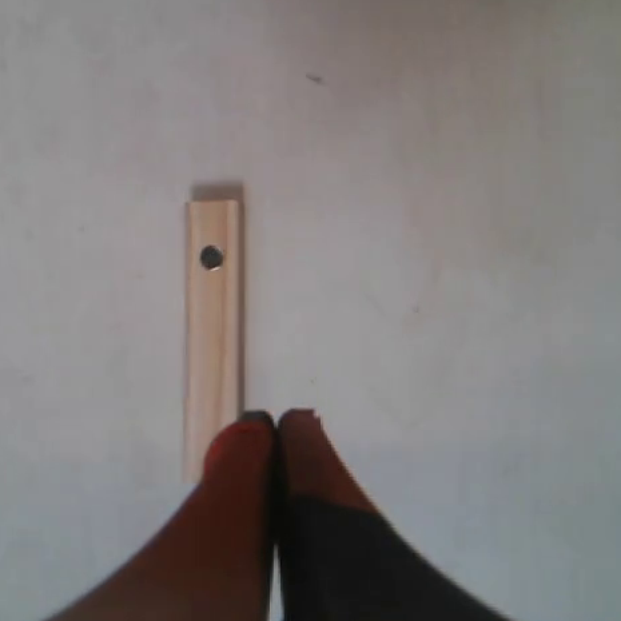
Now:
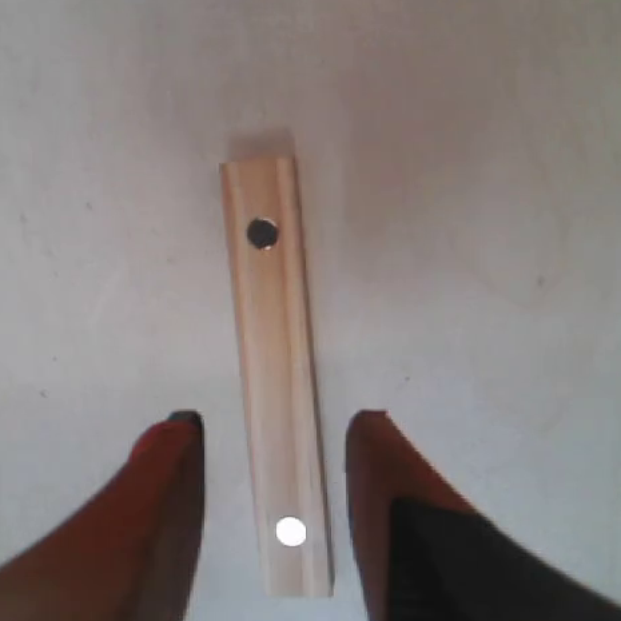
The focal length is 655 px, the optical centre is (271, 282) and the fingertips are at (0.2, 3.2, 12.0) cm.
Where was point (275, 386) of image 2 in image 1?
[210, 379]
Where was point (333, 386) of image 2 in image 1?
[255, 385]
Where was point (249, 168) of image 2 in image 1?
[206, 208]
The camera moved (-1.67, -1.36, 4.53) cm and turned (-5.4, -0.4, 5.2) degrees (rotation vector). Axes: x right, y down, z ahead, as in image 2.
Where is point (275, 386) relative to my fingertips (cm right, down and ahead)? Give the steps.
Match in image 1: (210, 379)
Lens distortion: small
With the camera's turn undone = (210, 379) rotated by (5.4, 0.4, -5.2) degrees = (221, 321)
Parallax in y = 321 - 386 = -65 px
Pixels from centre = 321 - 282 = 39 px
Depth = (focal length * move down - pixels from centre * move ahead) / parallax = (655 * (-1.36) - 39 * 4.53) / (-65) = (-890.8 - 176.67) / (-65) = -1067.47 / (-65) = 16.4 cm
Right of the camera = (x - centre x) * depth / focal length = (275 - 271) * 16.4 / 655 = 0.1 cm
Down from the camera = (y - centre y) * depth / focal length = (386 - 282) * 16.4 / 655 = 2.6 cm
From the fingertips = (right, down, depth) - fingertips = (0.1, 2.6, 16.4) - (0.2, 3.2, 12.0) = (-0.1, -0.6, 4.4) cm
Would closing now pinch that exact spot? no
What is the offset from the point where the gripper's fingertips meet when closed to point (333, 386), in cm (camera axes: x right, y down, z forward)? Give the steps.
Match in image 1: (255, 385)
Lens distortion: small
With the camera's turn undone = (255, 385) rotated by (5.4, 0.4, -5.2) degrees = (266, 323)
Parallax in x = 266 - 333 = -67 px
Pixels from centre = 266 - 271 = -5 px
Depth = (focal length * move right - pixels from centre * move ahead) / parallax = (655 * (-1.67) - (-5) * 4.53) / (-67) = (-1093.85 - (-22.65)) / (-67) = -1071.2 / (-67) = 16.0 cm
Right of the camera = (x - centre x) * depth / focal length = (333 - 271) * 16.0 / 655 = 1.5 cm
Down from the camera = (y - centre y) * depth / focal length = (386 - 282) * 16.0 / 655 = 2.5 cm
From the fingertips = (right, down, depth) - fingertips = (1.5, 2.5, 16.0) - (0.2, 3.2, 12.0) = (1.3, -0.7, 4.0) cm
Would closing now pinch that exact spot? no
